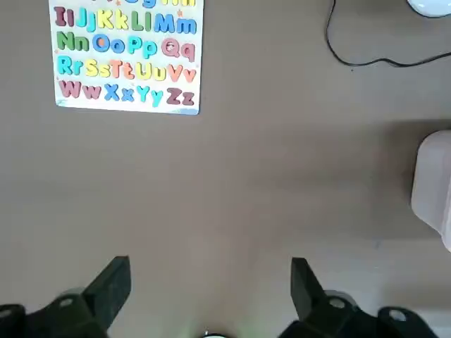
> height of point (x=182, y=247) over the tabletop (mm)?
Its height is 0mm.
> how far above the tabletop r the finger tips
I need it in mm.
The drop is 442mm.
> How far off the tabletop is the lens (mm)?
The camera is at 582mm.
